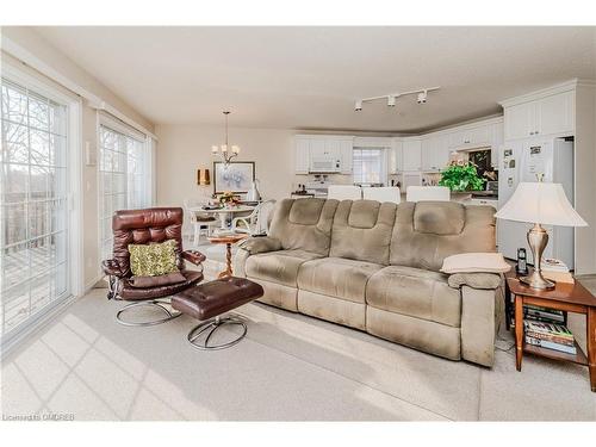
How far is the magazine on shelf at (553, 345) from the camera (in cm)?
211.9
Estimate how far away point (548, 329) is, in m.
2.21
